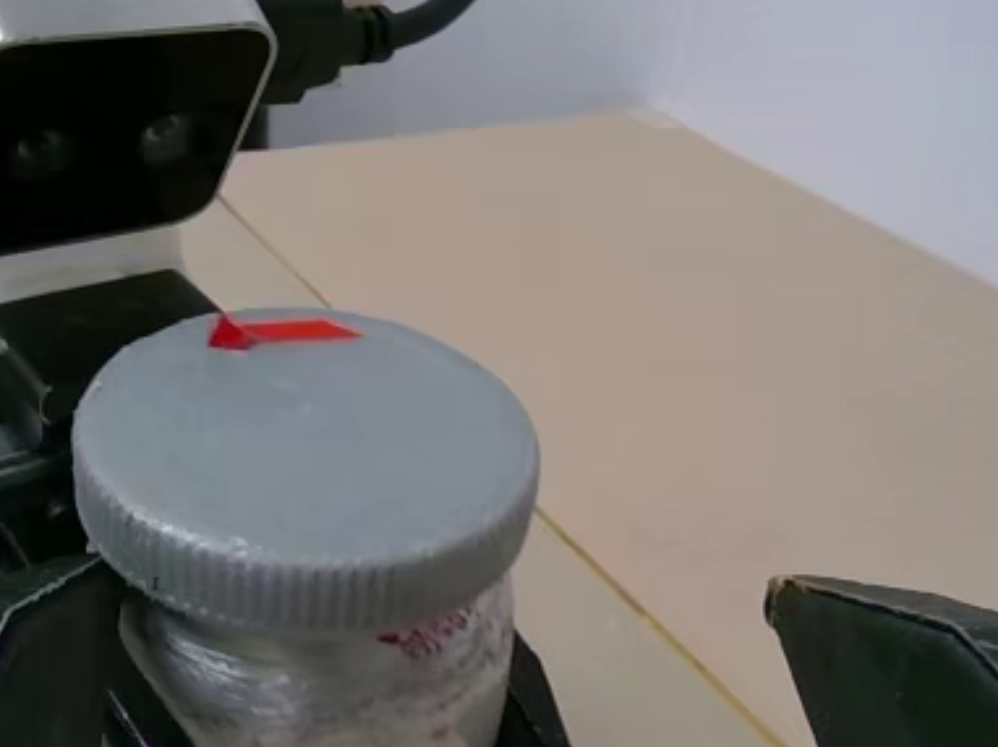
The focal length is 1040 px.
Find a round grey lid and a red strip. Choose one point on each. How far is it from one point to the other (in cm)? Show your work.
Round grey lid: pixel (333, 484), depth ≈ 10.1 cm
Red strip: pixel (233, 335), depth ≈ 12.9 cm
Gap in the image plane ≈ 2.4 cm
Depth gap = 12.9 - 10.1 = 2.8 cm
Distance = √(gap in the image plane² + depth gap²) = √(2.4² + 2.8²) = 3.7 cm
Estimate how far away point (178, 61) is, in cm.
12.1
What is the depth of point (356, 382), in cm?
11.9
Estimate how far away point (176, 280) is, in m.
0.17
